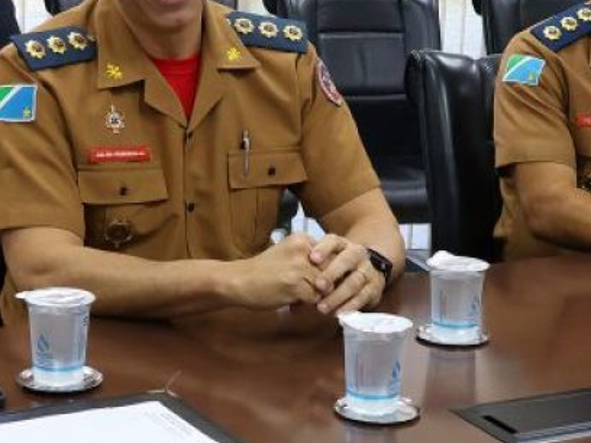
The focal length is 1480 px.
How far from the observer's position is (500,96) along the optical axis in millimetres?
2893

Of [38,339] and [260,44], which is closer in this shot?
[38,339]

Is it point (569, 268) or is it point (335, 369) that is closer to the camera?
point (335, 369)

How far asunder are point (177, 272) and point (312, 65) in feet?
2.40

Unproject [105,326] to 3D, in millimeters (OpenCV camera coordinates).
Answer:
(-255, 141, 1991)

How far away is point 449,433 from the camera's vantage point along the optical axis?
5.17 ft

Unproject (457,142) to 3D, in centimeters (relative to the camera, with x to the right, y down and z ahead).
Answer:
(31, -15, 289)

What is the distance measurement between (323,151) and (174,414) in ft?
3.46

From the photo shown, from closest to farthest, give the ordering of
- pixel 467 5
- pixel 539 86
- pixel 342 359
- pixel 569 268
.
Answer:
1. pixel 342 359
2. pixel 569 268
3. pixel 539 86
4. pixel 467 5

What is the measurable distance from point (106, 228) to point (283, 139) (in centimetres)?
36

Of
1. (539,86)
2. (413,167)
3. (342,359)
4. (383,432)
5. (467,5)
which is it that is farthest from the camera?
(467,5)

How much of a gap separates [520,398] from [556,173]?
3.75 feet

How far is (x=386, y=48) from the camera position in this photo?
502 centimetres

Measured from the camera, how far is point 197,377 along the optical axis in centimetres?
176

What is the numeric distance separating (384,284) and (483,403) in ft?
1.69

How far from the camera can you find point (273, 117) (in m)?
2.55

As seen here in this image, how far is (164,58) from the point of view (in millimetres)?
2499

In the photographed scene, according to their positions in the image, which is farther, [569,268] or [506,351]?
[569,268]

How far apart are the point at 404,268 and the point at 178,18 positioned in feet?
1.84

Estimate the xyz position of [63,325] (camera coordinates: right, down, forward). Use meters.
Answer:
(-0.26, 0.12, 1.68)

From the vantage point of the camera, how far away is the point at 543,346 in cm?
193

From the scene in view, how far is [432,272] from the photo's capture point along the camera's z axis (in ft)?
6.26

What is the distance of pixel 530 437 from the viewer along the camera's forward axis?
61.4 inches
